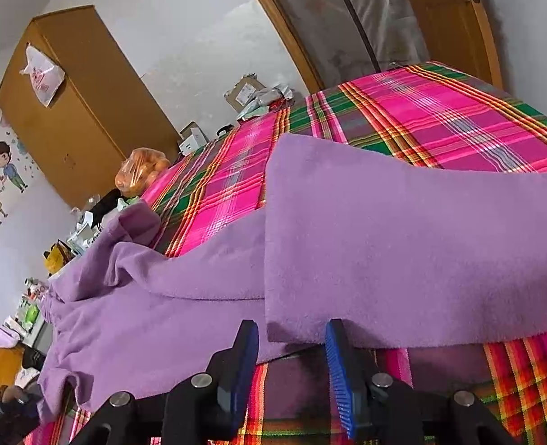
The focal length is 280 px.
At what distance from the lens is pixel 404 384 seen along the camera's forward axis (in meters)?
0.07

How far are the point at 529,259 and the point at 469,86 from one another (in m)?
0.33

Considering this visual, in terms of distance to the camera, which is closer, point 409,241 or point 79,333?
point 409,241

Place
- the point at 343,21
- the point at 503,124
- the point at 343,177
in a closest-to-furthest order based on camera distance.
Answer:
the point at 343,177 → the point at 503,124 → the point at 343,21

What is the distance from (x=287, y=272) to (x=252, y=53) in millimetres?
1657

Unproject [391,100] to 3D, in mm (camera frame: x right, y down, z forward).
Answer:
(165, -181, 346)

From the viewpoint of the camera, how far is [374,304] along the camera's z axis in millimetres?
116

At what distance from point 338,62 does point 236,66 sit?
65.9 cm

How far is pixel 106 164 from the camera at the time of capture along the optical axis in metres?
1.39

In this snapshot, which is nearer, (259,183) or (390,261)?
(390,261)

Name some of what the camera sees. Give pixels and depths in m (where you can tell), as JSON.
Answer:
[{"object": "purple garment", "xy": [386, 245], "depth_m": 0.126}, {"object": "gathered waistband", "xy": [53, 299]}]

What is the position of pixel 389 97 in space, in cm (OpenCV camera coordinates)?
(16.9, -19.4, 36.2)

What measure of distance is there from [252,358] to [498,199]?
0.16 meters

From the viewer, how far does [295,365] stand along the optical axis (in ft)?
0.43

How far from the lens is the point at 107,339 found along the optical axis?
22.3cm

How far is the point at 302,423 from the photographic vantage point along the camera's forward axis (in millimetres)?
104

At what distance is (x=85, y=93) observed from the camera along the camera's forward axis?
1156mm

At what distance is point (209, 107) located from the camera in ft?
5.57
